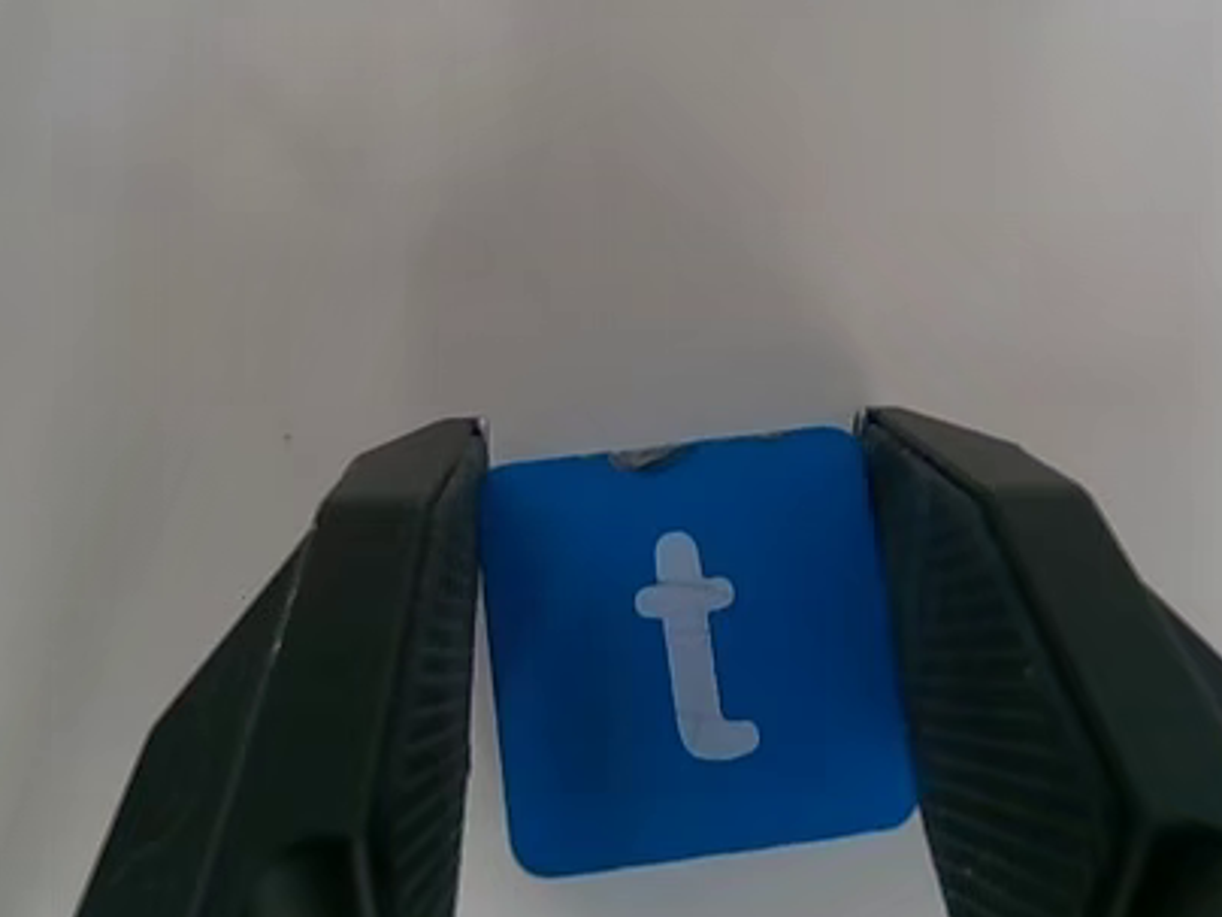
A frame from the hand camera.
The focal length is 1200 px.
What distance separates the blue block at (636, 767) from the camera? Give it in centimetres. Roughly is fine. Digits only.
9
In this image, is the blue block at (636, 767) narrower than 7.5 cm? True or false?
true
